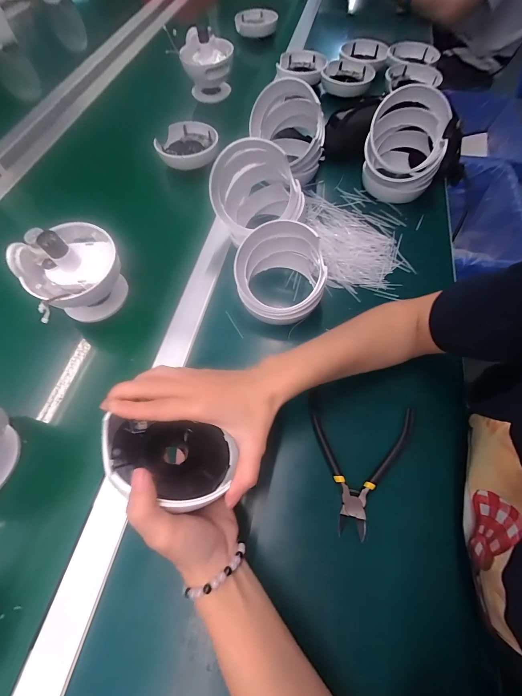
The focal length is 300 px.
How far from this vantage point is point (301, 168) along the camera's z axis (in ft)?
1.662

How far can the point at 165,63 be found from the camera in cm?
60.9

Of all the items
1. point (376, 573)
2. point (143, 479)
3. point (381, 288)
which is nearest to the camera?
point (143, 479)

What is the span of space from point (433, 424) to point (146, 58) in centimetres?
82.0

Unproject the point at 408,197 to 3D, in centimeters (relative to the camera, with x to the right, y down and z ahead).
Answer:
(25.2, -25.8, 50.6)

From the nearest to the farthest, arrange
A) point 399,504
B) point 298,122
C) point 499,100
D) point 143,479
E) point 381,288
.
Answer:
point 143,479, point 399,504, point 381,288, point 298,122, point 499,100

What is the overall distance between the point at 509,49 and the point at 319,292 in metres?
1.291

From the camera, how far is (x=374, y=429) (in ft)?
1.151

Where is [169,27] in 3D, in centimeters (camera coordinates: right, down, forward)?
(-17.5, -61.3, 56.6)

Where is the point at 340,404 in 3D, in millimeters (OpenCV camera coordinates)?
(99, 70, 368)

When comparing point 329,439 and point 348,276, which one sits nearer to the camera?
point 329,439

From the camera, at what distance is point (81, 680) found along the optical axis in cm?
25.0

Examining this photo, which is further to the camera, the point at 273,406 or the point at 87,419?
the point at 87,419

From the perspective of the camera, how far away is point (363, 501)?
303 millimetres

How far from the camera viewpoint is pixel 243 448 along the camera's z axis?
9.48 inches

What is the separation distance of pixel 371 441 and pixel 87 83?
1.041m

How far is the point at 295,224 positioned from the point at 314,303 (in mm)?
103

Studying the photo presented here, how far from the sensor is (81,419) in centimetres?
44.2

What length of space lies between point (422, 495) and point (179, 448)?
0.276 meters

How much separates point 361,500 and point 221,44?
0.923m

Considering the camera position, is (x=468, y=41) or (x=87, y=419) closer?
(x=87, y=419)

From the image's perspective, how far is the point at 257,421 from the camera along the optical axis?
25.2cm

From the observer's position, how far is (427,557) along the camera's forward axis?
30.8 cm
